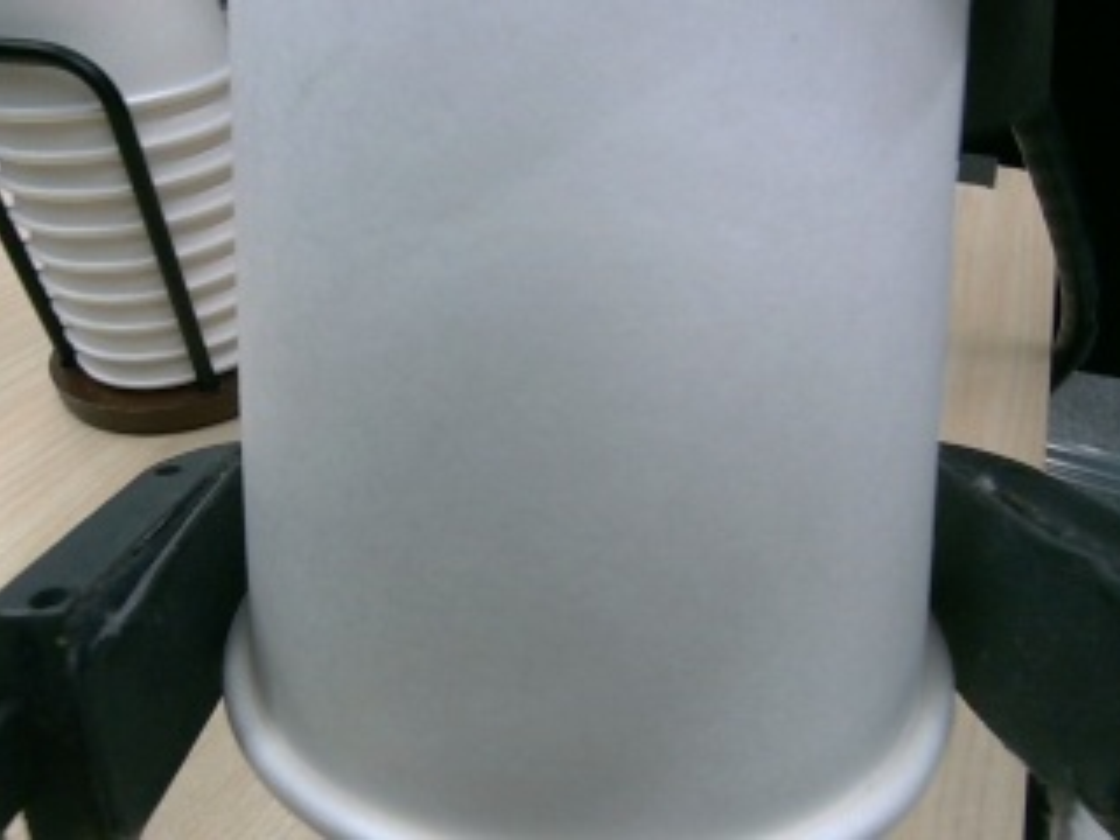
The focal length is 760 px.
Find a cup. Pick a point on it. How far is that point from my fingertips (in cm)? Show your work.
Where the fingertips would meet: pixel (579, 471), depth ≈ 11.4 cm
Cup: pixel (579, 390), depth ≈ 5.4 cm
Forward = object depth - fingertip depth = 5.4 - 11.4 = -6.0 cm
Right of the fingertips ≈ -0.5 cm
Down from the fingertips ≈ -1.0 cm
Total distance = √(forward² + right² + down²) = √((-6.0)² + (-0.5)² + (-1.0)²) = 6.1 cm
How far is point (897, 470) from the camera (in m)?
0.07
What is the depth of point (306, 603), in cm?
6.8
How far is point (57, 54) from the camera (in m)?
0.20
